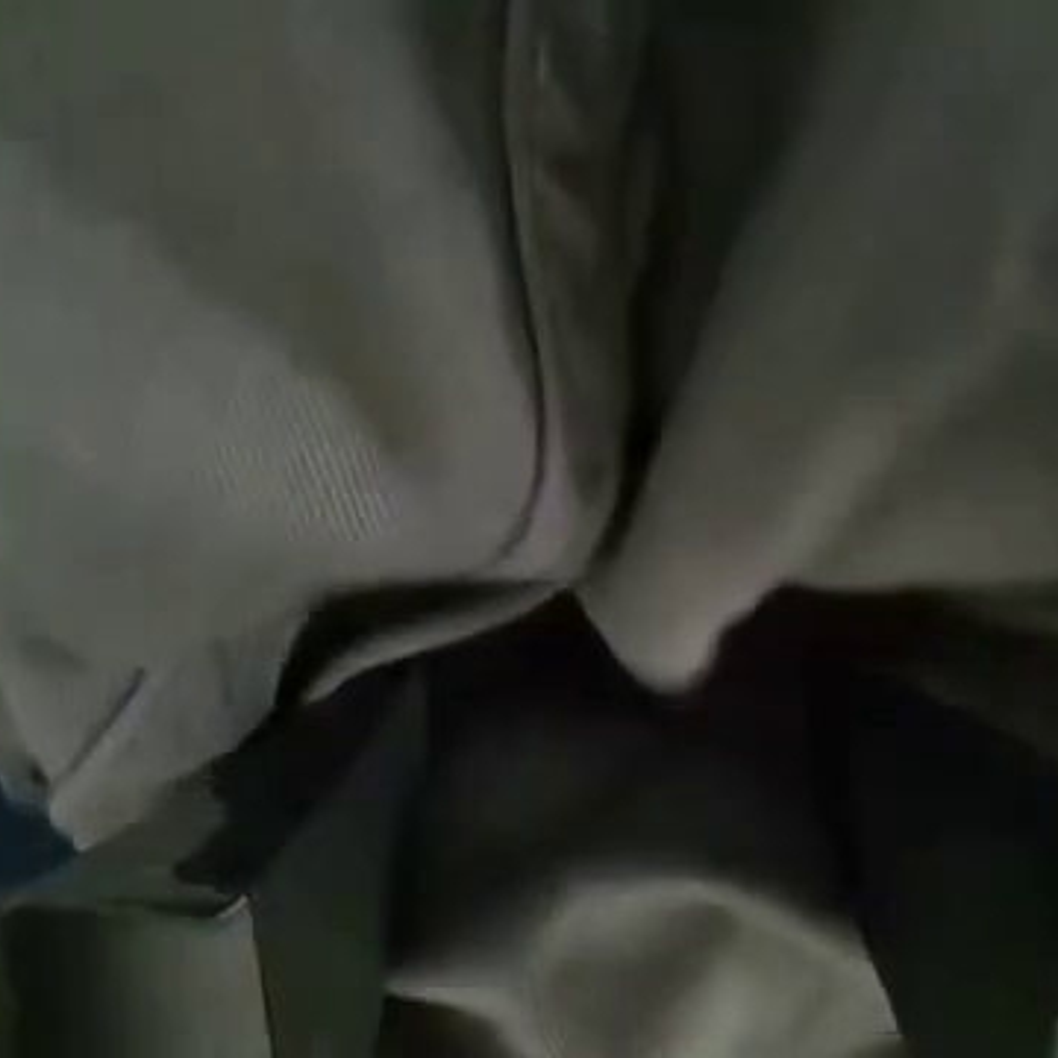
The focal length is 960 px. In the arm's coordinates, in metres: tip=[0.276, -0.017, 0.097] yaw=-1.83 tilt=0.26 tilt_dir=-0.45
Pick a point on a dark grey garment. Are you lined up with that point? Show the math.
Dark grey garment: pixel (606, 442)
Going straight down, the gripper lands at: (617, 694)
Offset right in the picture ≈ -0.005 m
Offset up in the picture ≈ 0.029 m
Picture right, in the arm's axes = (cos(yaw), sin(yaw)) = (cos(-1.83), sin(-1.83)) = (-0.256, -0.967)
Picture up, in the arm's axes = (-sin(yaw), cos(yaw)) = (0.967, -0.256)
Move = offset right × picture right + offset up × picture up = -0.005 × (-0.256, -0.967) + 0.029 × (0.967, -0.256) = (0.029, -0.003) m
Goal = tip + move = (0.276, -0.017) + (0.029, -0.003) = (0.305, -0.020) m
Distance to move = √(0.029² + (-0.003)²) = 0.029 m
Lined up (within 0.02 m)? 0.029 ≥ 0.02, so no
